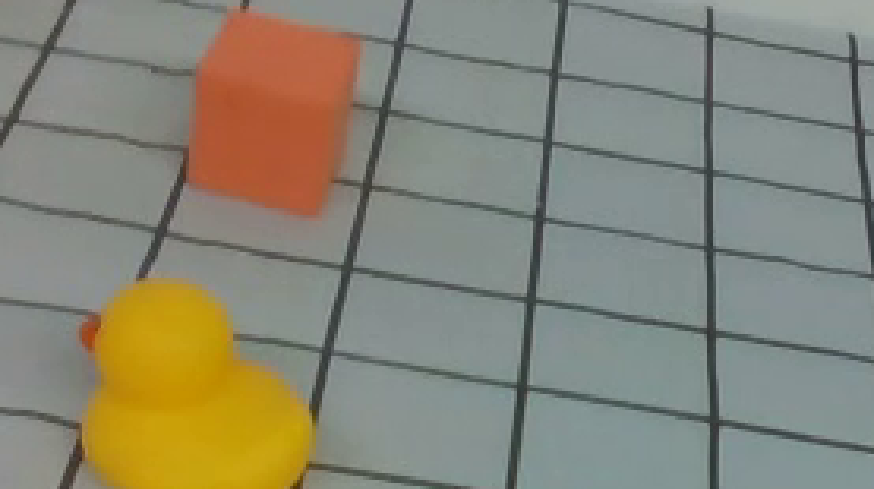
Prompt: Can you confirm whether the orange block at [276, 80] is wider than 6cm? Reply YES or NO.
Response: NO

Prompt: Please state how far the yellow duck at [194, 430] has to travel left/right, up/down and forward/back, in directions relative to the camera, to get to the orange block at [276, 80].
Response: right: 0.6cm, up: 8.8cm and forward: 7.6cm

